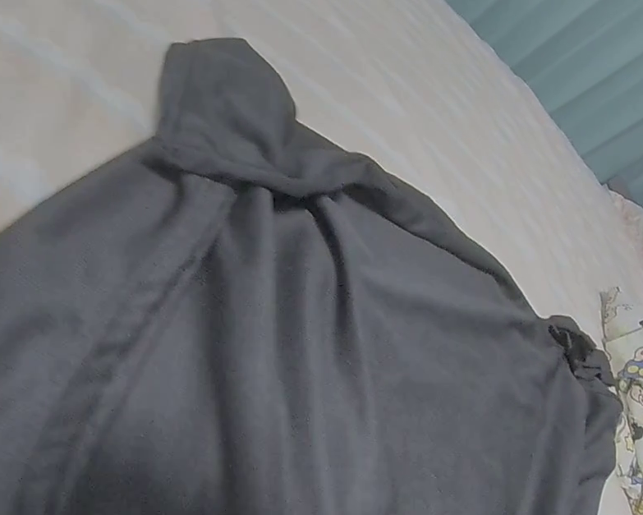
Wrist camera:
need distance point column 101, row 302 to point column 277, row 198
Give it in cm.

11.0

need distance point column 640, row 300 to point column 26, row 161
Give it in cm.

108.3

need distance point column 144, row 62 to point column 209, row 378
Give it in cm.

19.1

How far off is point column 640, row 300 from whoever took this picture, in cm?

84.6

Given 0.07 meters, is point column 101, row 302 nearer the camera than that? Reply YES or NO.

NO.

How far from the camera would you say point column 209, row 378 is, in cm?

15.4

